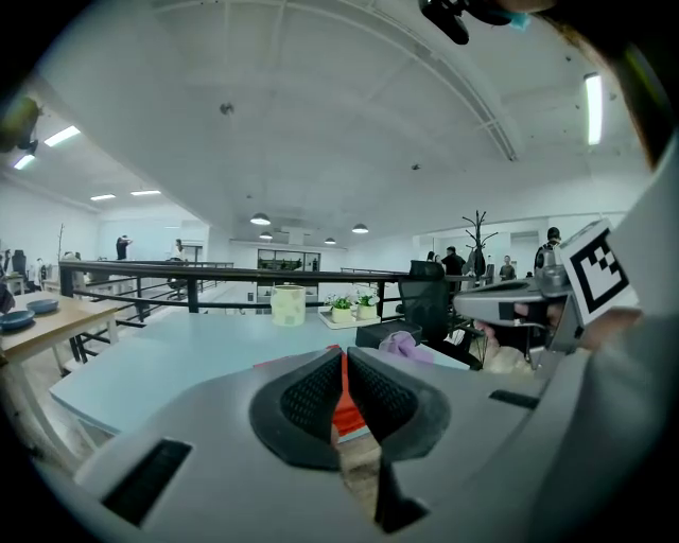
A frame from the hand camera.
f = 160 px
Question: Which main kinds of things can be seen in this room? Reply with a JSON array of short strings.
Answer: ["tables", "potted plants", "tray", "railing", "office chair", "coat rack", "ceiling lights", "people", "blue dishes", "purple cloth", "gripper", "black and white marker"]

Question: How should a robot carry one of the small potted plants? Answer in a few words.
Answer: Grip the pot gently, keep it upright

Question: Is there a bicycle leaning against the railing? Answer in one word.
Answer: No

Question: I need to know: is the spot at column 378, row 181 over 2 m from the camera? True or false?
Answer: true

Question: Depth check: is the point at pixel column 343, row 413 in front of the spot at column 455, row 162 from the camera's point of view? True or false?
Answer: true

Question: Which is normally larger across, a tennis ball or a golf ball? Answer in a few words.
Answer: A tennis ball

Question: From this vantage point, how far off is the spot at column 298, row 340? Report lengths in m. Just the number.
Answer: 0.6

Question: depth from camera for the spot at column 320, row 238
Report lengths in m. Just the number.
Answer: 6.6

